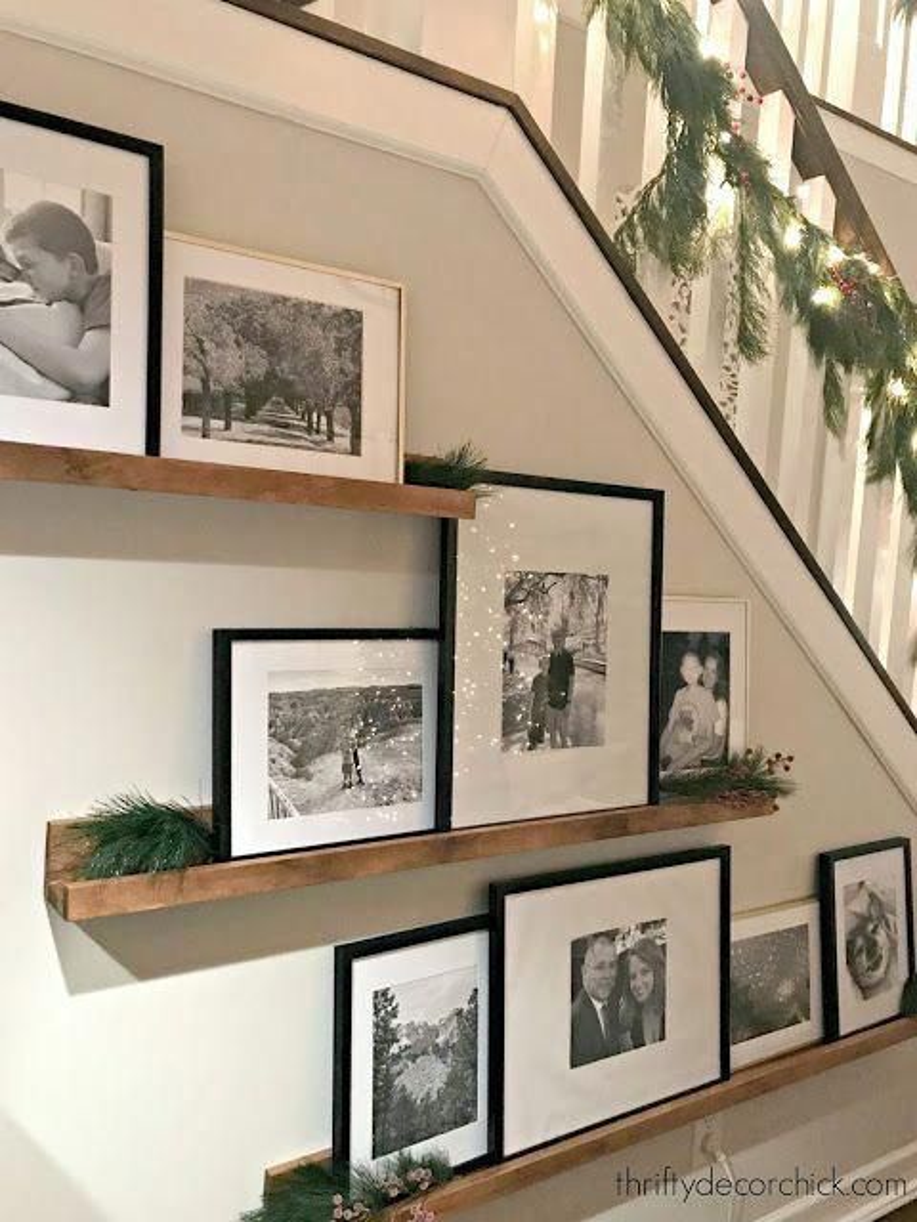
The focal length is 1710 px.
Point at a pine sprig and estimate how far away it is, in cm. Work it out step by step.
Pixel: (350, 1190)
Endpoints: (243, 1215), (451, 1171)
Span in the image = sqrt((451 - 243)^2 + (1215 - 1171)^2) = 213 px
Actual span: about 31.0 cm
Distance = focal length * actual span / span in the image = 1710 * 31.0 / 213 = 248.9 cm
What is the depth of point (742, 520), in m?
3.06
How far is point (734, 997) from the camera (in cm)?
310.3
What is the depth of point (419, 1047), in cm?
260.7
